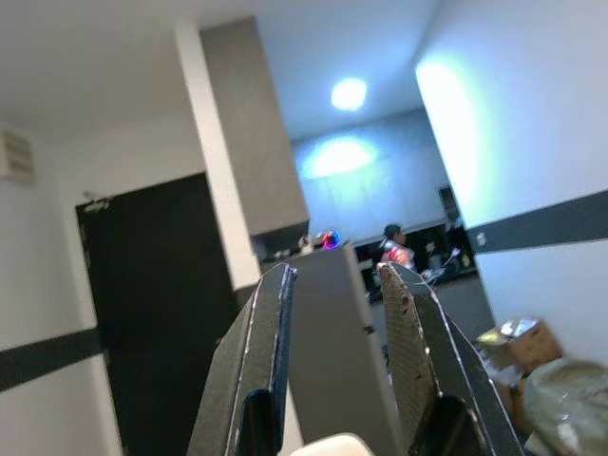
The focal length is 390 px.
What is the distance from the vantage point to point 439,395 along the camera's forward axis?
0.223 feet

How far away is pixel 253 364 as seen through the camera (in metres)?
0.072

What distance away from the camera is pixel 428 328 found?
0.258ft

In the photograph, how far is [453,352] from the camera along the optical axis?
74 mm

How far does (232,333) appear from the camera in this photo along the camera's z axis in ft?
0.269

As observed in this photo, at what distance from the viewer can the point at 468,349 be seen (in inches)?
3.02

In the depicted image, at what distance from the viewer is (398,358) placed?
9.0cm

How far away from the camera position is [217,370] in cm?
7.5
